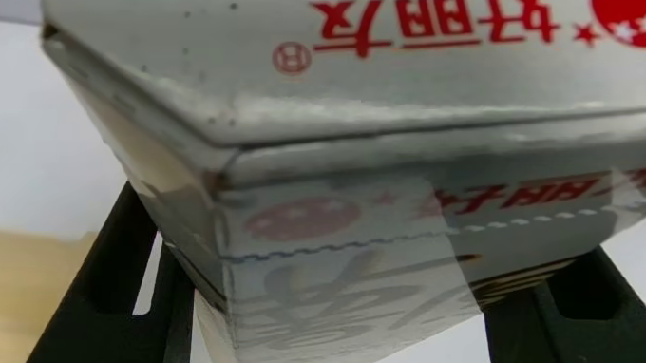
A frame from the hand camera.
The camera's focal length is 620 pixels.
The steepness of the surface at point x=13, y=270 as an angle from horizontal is 89°.
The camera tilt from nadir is 37°.
